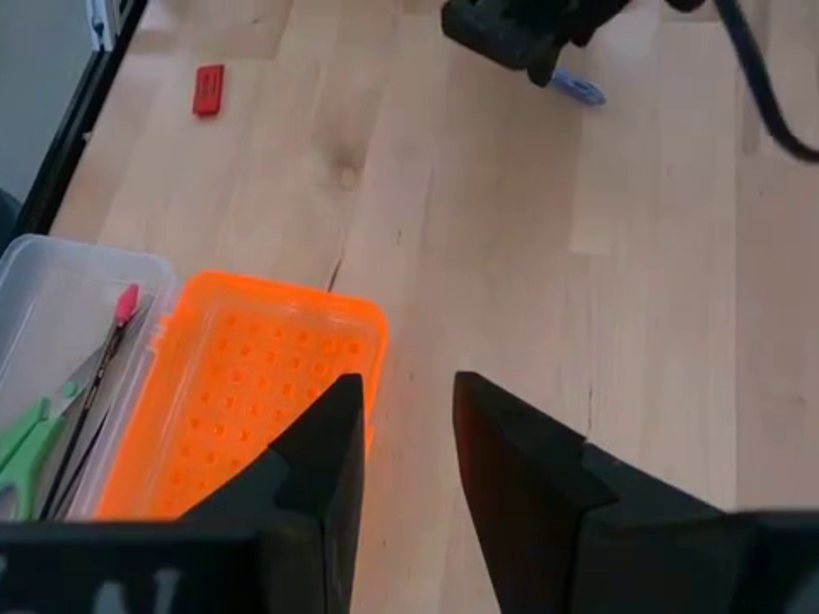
The alignment correction needed for the green-handled scissors in the end effector's frame is 9.0in left and 5.9in down.
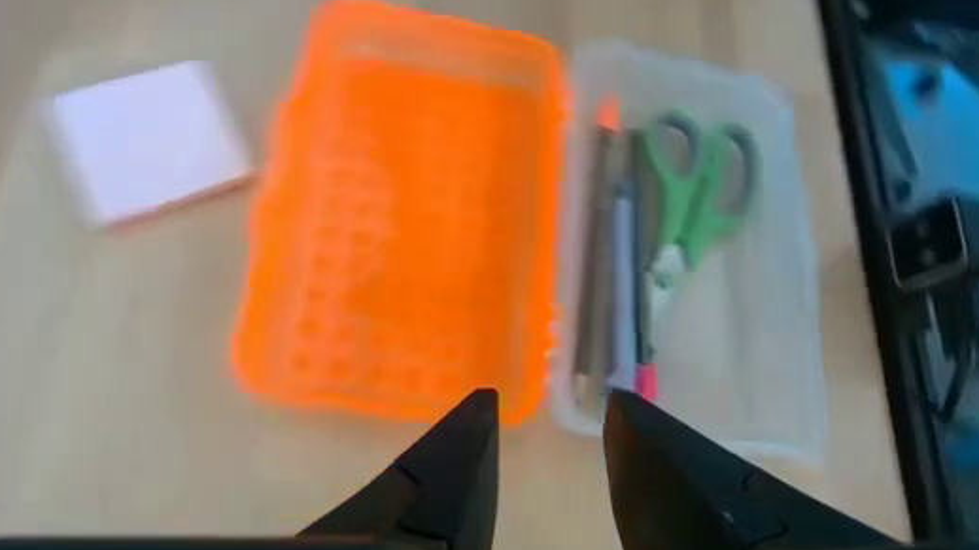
The alignment correction needed for the green-handled scissors in the end effector's frame is 4.4in right and 0.6in up.
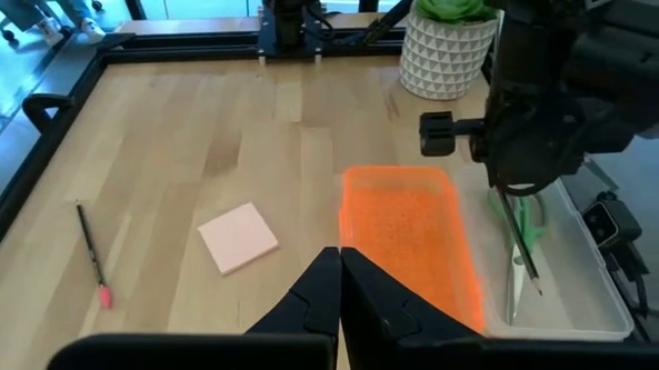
The alignment correction needed for the pencil located at (105,292) in the end effector's frame is 9.4in left and 7.0in down.
